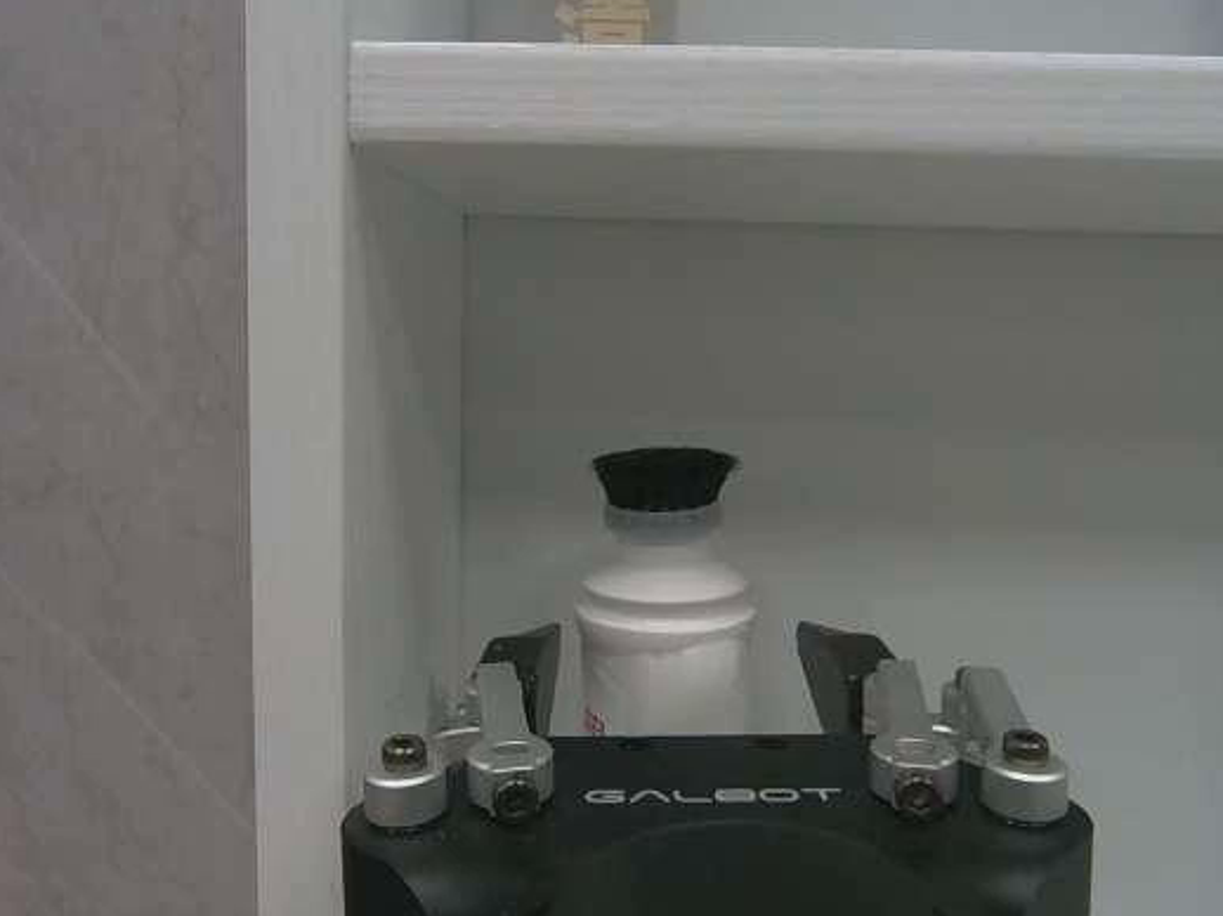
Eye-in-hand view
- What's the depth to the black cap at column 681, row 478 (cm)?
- 19.6 cm.
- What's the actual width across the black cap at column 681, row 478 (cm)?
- 1.3 cm.
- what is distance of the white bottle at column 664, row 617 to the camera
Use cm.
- 19.4 cm.
